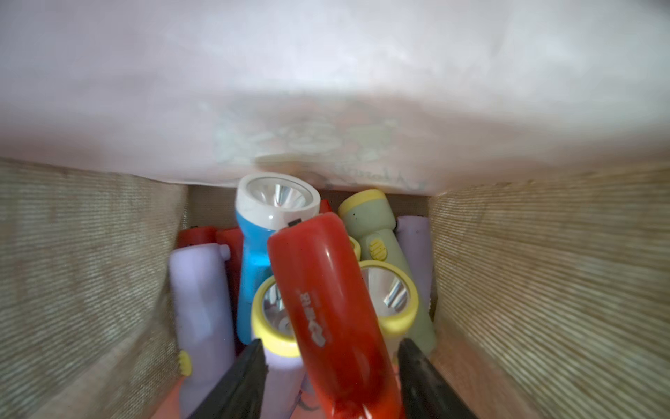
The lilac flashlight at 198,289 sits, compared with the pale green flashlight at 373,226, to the left in the photo.
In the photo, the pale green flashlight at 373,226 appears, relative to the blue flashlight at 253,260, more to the right.
